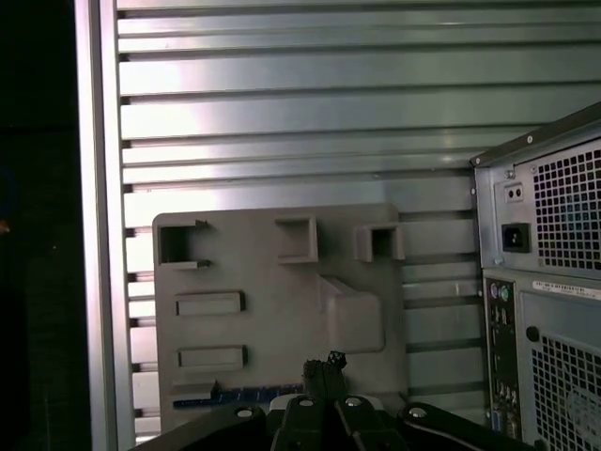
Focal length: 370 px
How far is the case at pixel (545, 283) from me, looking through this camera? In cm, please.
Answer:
25.2 cm.
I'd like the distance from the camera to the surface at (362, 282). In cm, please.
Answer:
33.2 cm.
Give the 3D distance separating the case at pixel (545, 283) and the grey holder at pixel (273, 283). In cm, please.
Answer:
20.5 cm.
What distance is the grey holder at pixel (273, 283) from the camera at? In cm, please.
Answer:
32.7 cm.
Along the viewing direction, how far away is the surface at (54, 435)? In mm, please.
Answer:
1072 mm.
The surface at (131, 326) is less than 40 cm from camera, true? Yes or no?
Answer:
Yes.
